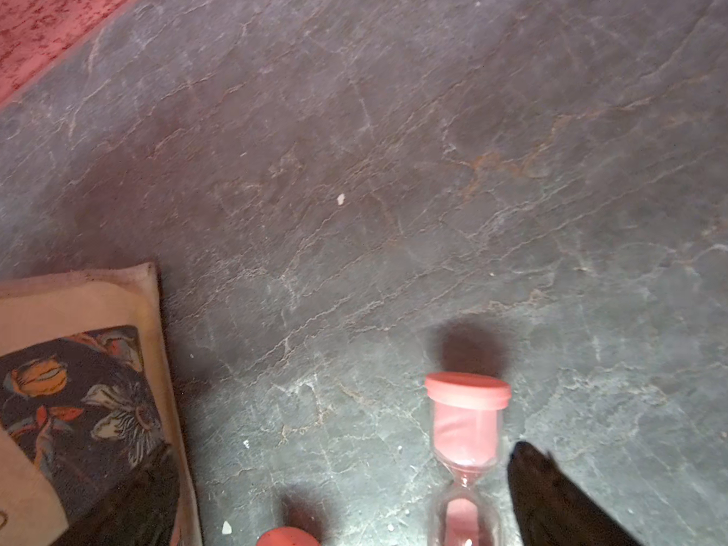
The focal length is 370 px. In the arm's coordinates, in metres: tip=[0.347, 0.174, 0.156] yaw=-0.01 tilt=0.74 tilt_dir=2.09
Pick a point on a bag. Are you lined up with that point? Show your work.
Bag: pixel (72, 399)
Spot straight below the gripper: (429, 397)
Offset right in the picture ≈ -0.202 m
Offset up in the picture ≈ -0.006 m
Picture right, in the arm's axes = (cos(yaw), sin(yaw)) = (cos(-0.01), sin(-0.01)) = (1.000, -0.010)
Picture up, in the arm's axes = (-sin(yaw), cos(yaw)) = (0.010, 1.000)
Move = offset right · picture right + offset up · picture up = -0.202 · (1.000, -0.010) + (-0.006) · (0.010, 1.000) = (-0.202, -0.004) m
New position = tip + move = (0.347, 0.174) + (-0.202, -0.004) = (0.145, 0.170) m
Length of the move = √((-0.202)² + (-0.004)²) = 0.202 m
Lined up (within 0.02 m)? 0.202 ≥ 0.02, so no
